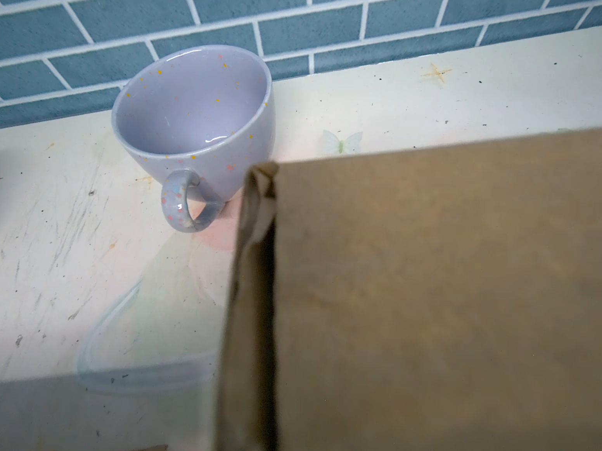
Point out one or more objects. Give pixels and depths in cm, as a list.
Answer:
- lilac cup [193,123]: 25.8 cm

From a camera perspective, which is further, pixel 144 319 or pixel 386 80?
pixel 386 80

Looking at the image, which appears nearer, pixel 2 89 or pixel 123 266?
pixel 123 266

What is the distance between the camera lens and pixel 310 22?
32.1cm

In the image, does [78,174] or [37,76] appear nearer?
[78,174]

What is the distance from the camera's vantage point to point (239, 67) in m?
0.23

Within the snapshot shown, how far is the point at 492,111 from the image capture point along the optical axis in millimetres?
276

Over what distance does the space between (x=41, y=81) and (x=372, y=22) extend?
0.41 m

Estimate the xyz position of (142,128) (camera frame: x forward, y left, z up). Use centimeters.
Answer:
(21.5, 12.9, 7.3)

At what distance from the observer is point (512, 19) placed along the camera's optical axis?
1.133 feet

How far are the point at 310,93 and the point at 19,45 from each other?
13.02 inches

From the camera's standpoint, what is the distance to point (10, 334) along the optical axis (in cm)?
19.9

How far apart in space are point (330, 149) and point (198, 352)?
0.670 ft

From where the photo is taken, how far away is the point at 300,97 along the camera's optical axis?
0.31 m

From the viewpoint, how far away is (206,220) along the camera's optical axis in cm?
19.7

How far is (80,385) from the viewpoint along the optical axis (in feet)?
0.58

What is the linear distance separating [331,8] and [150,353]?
36.9cm

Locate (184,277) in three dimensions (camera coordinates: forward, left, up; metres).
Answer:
(0.210, 0.096, -0.041)
